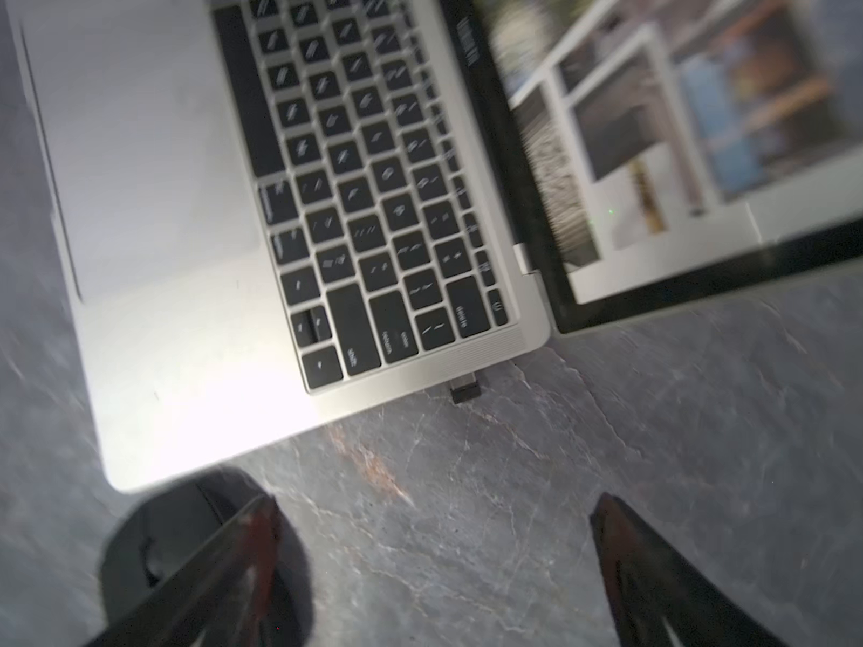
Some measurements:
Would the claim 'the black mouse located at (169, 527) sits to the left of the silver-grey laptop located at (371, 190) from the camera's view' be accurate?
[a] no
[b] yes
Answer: [b] yes
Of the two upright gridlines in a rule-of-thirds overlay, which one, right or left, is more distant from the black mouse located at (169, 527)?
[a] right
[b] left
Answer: [a] right
